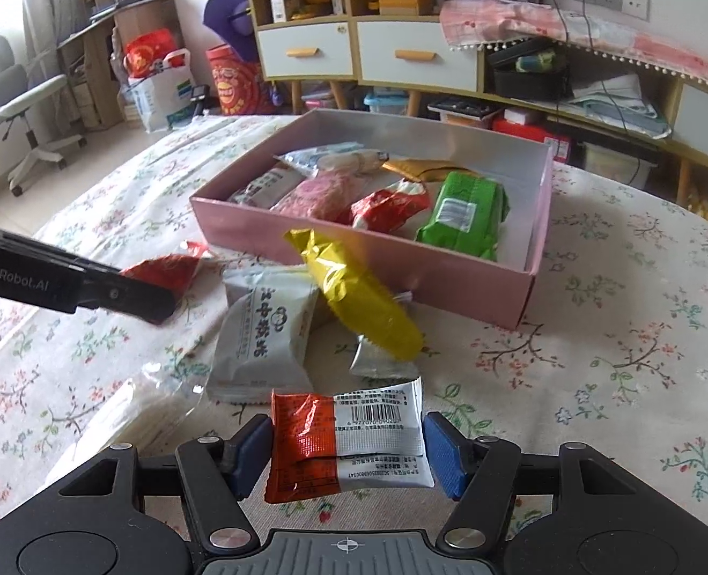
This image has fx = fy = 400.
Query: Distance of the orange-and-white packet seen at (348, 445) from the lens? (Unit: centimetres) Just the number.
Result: 12.2
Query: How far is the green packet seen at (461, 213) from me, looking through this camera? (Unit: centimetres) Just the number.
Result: 23.7
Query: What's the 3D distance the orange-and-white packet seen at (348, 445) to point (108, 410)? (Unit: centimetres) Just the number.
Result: 14.5
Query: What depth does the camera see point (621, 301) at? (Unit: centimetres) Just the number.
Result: 23.5
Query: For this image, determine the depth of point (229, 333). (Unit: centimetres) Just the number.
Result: 21.4
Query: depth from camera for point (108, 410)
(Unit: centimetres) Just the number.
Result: 18.0
